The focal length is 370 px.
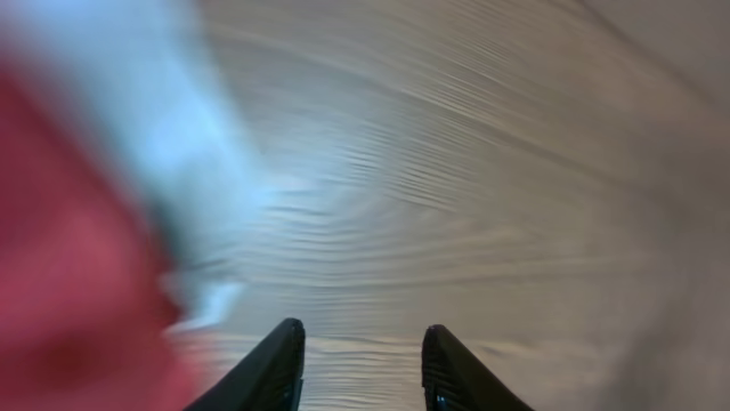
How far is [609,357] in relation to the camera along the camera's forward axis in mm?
490

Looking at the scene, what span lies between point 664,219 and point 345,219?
48.8 cm

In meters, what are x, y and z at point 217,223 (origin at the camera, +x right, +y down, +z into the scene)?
(-0.102, 0.011, 0.254)

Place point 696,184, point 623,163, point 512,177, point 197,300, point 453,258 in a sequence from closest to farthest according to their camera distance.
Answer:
point 197,300
point 453,258
point 512,177
point 623,163
point 696,184

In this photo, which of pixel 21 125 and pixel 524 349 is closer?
pixel 21 125

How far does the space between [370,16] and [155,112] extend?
0.17 metres

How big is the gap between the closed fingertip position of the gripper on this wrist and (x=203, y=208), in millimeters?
191

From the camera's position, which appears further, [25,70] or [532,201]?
[532,201]

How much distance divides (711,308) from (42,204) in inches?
34.44

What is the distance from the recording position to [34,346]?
214 mm

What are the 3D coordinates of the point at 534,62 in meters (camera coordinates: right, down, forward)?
(0.169, -0.146, 0.372)

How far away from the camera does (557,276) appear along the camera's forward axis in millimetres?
422

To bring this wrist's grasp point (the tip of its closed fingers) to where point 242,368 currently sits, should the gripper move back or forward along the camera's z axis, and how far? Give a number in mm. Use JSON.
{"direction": "back", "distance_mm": 29}

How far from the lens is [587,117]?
41.8 cm

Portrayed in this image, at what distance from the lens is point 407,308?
1.092ft

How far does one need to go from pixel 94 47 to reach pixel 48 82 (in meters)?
0.03

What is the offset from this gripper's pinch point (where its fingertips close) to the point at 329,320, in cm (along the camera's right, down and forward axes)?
(-2.9, 5.7, 20.3)

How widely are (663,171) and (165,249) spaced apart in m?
0.60

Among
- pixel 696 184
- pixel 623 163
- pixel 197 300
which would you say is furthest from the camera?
pixel 696 184

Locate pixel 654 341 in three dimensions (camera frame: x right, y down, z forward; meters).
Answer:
(0.422, 0.197, 0.537)

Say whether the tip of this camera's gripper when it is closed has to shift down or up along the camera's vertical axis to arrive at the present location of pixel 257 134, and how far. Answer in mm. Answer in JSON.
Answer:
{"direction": "up", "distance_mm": 85}

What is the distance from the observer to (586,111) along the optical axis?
41.6 centimetres

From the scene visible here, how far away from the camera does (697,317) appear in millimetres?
591

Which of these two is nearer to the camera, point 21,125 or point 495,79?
point 21,125

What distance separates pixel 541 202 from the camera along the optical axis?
39.7 centimetres

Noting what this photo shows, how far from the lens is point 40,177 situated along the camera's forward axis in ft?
0.69

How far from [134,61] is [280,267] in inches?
6.43
